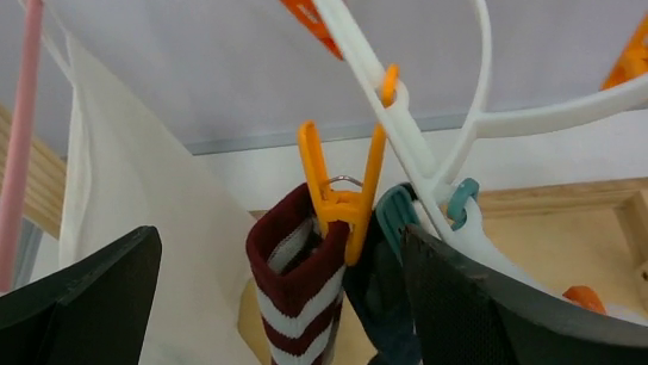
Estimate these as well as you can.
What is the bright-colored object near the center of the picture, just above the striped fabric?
It is an orange plastic clothespin.
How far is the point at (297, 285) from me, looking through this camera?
roughly 14.8 cm
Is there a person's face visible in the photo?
No, there isn't.
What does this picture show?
A striped sock and a dark fabric item hang from clips on a white plastic hanging rack, with black gripper fingers at the bottom edge.
